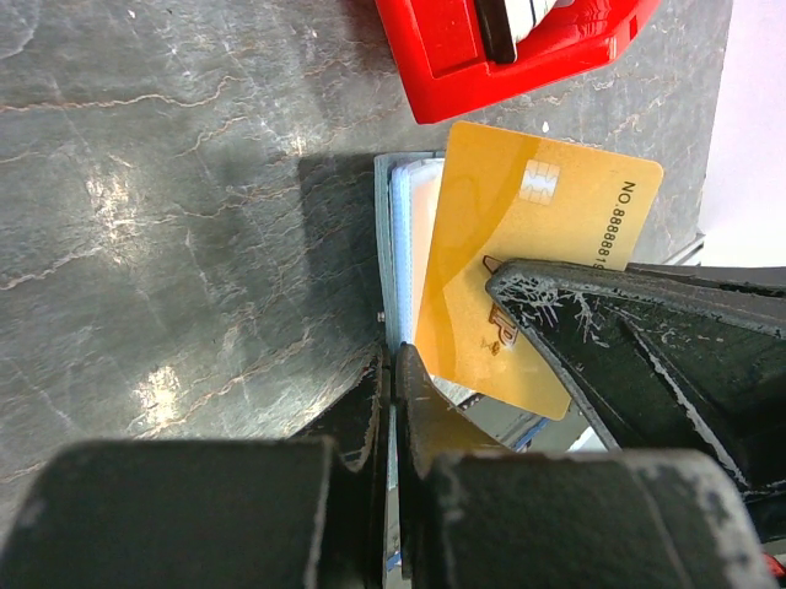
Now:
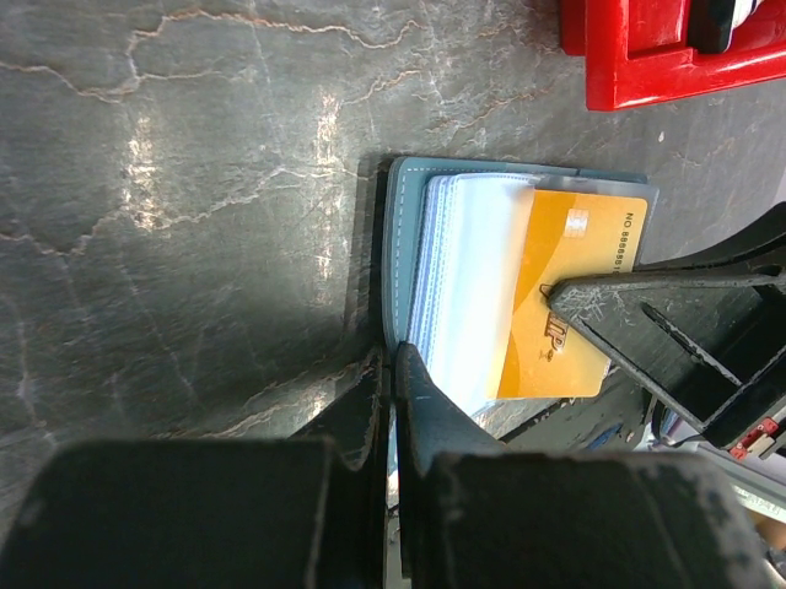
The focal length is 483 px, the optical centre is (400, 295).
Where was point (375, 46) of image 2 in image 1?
[193, 104]
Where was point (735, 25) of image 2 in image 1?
[517, 38]
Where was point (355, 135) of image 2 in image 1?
[191, 182]
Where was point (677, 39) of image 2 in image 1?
[474, 55]
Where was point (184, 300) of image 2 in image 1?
[45, 344]
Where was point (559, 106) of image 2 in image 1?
[413, 119]
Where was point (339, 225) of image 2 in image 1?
[192, 260]
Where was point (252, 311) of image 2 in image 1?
[117, 345]
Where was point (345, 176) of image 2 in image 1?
[189, 217]
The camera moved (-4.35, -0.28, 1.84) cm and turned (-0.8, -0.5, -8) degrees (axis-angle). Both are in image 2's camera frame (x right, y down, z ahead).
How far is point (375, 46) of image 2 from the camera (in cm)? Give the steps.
In image 1: (193, 104)
Lens distortion: small
With the camera's turn undone = (193, 104) rotated by (0.8, 0.5, 8) degrees = (226, 70)
Shift in x = 226 - 375 = -149 px
Pixels from centre = 226 - 400 = -174 px
Depth = (focal length * move right - pixels from centre * move ahead) / shift = (483 * (-4.35) - (-174) * 1.84) / (-149) = (-2101.05 - (-320.16)) / (-149) = -1780.89 / (-149) = 12.0 cm
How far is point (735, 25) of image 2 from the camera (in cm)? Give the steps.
In image 1: (517, 38)
Lens distortion: small
With the camera's turn undone = (517, 38) rotated by (0.8, 0.5, 8) degrees = (558, 48)
Shift in x = 558 - 735 = -177 px
Pixels from centre = 558 - 400 = 158 px
Depth = (focal length * move right - pixels from centre * move ahead) / shift = (483 * (-4.35) - 158 * 1.84) / (-177) = (-2101.05 - 290.72) / (-177) = -2391.77 / (-177) = 13.5 cm
